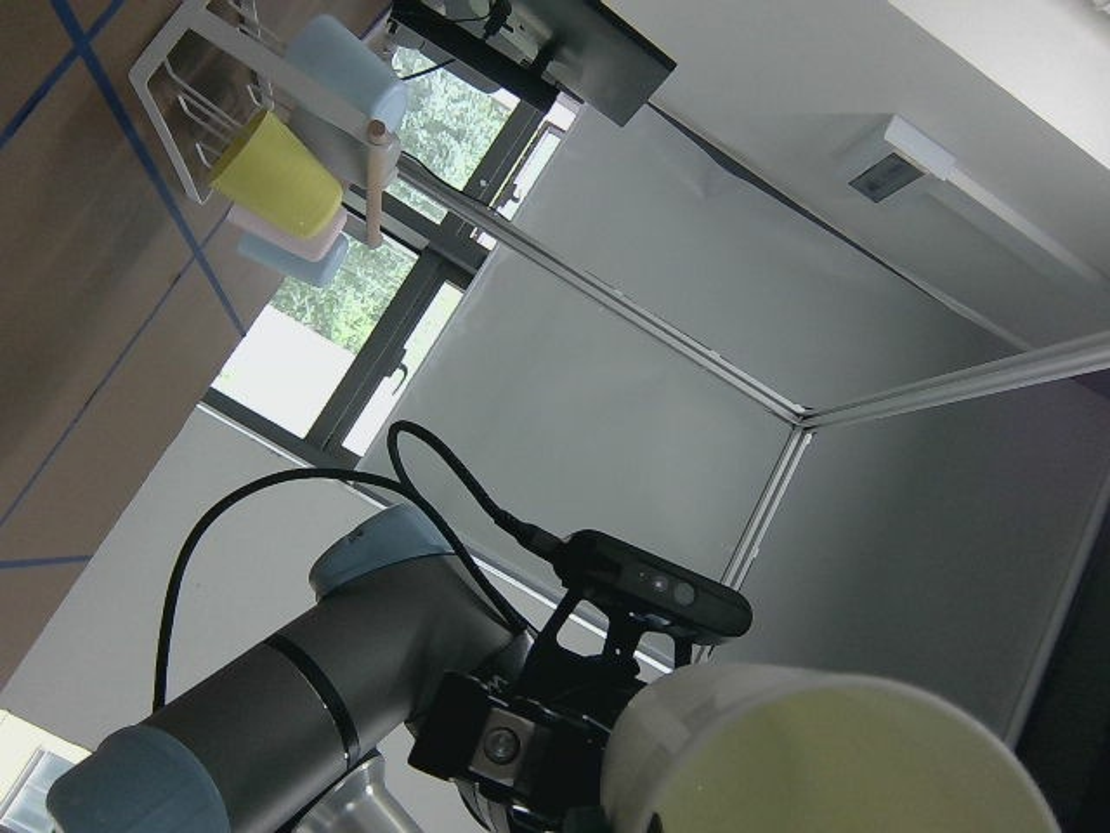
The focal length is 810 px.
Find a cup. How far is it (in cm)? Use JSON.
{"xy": [267, 172], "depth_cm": 60.5}
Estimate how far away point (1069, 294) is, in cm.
270.8
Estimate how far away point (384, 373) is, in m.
2.722
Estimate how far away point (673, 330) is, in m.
1.435
